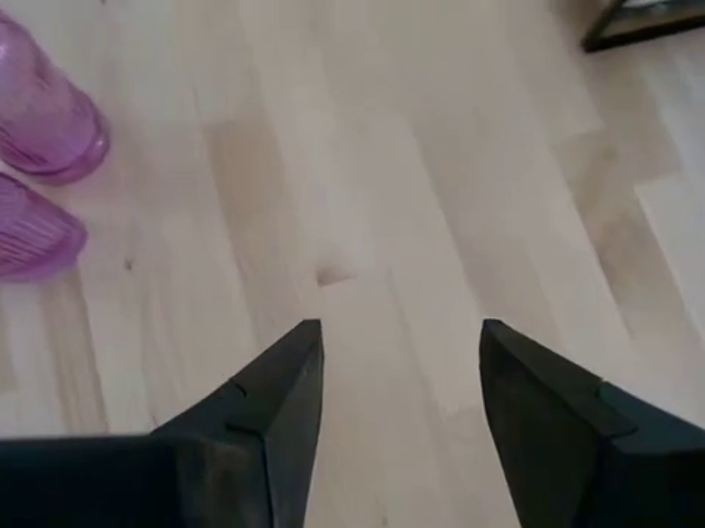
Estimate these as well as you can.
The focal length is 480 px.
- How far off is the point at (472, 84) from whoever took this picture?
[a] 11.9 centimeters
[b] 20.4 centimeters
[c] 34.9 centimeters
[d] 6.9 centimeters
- c
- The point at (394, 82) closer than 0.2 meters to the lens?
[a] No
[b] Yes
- a
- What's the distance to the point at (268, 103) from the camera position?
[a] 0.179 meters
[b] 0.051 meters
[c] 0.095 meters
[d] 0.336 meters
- d
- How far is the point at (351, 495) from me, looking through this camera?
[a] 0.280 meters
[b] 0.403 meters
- a
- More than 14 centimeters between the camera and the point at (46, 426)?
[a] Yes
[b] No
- a
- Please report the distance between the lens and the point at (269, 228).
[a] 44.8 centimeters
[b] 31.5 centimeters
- b
